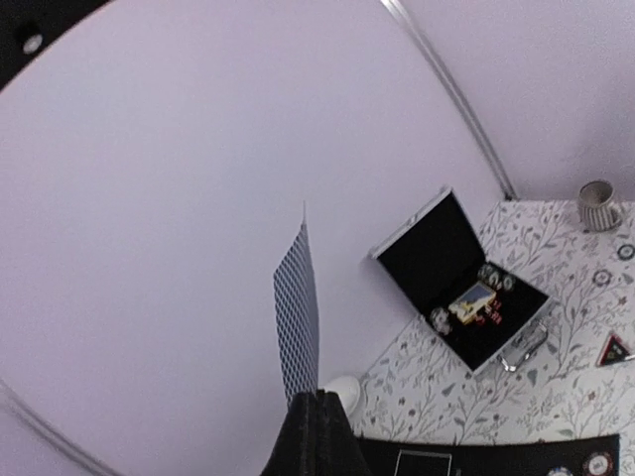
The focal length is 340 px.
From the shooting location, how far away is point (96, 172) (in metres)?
0.493

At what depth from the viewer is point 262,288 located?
2.046 ft

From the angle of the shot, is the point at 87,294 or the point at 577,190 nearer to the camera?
the point at 87,294

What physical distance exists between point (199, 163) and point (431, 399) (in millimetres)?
604

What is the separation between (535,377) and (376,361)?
14.66 inches

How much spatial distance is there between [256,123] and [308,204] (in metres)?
0.184

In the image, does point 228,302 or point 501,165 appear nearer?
point 228,302

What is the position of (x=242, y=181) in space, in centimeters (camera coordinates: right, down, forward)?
(-13.1, -9.4, 59.8)

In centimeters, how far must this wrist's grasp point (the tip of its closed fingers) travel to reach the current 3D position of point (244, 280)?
53.3

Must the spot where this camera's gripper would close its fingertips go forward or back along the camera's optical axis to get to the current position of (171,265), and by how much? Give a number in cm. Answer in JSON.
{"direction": "forward", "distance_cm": 46.2}

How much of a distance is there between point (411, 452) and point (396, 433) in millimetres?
72

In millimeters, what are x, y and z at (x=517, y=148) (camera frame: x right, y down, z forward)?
(530, -224, 758)

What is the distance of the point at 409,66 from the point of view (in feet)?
2.398

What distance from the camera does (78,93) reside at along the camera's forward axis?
1.522 ft

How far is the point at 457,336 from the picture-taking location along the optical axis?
609 millimetres

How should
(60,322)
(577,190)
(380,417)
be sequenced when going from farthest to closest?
(577,190), (380,417), (60,322)

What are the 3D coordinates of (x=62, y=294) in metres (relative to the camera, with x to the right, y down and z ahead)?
(-0.446, 0.106, 0.476)

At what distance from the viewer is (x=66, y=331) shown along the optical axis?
0.480 m

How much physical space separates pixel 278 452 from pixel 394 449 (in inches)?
22.31

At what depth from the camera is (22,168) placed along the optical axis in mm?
432

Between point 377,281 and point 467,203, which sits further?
point 467,203

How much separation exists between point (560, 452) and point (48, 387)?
2.822ft

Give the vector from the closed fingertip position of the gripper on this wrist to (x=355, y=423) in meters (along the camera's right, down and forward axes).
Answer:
(0.084, 0.342, 0.531)

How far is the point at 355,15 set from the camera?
0.668 meters

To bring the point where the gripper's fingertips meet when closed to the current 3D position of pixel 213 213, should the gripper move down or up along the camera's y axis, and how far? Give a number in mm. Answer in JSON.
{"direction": "up", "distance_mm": 88}

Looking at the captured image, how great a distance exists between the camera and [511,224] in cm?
75.7

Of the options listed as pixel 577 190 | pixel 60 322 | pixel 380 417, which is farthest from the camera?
pixel 577 190
